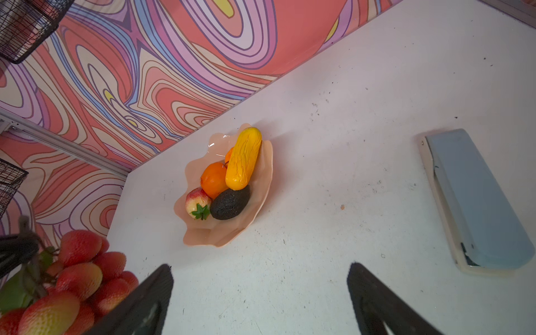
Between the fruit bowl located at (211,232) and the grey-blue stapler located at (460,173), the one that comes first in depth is the grey-blue stapler.
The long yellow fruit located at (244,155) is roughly 5 centimeters across.
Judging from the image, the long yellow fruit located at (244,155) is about 12 centimeters long.
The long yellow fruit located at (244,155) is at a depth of 35 centimeters.
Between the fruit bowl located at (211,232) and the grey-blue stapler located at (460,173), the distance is 38 centimeters.
